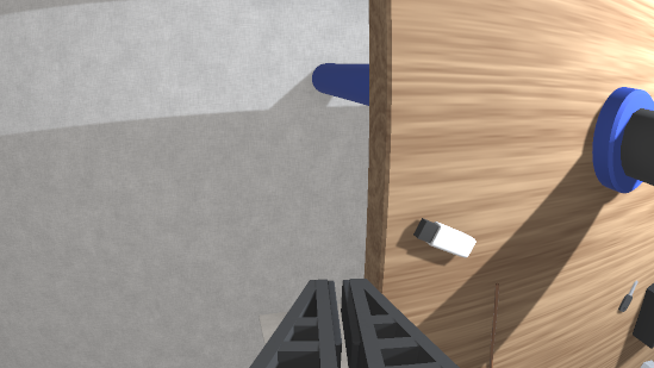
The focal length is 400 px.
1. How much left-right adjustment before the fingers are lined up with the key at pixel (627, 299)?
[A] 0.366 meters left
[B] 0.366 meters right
B
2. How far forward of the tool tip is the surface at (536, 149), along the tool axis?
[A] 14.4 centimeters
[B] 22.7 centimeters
A
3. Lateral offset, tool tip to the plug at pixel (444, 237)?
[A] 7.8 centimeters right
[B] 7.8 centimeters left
A
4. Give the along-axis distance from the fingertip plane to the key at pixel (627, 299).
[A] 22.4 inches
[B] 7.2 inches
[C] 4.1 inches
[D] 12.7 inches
B
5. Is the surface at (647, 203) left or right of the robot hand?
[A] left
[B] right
B
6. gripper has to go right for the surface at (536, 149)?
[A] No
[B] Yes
B
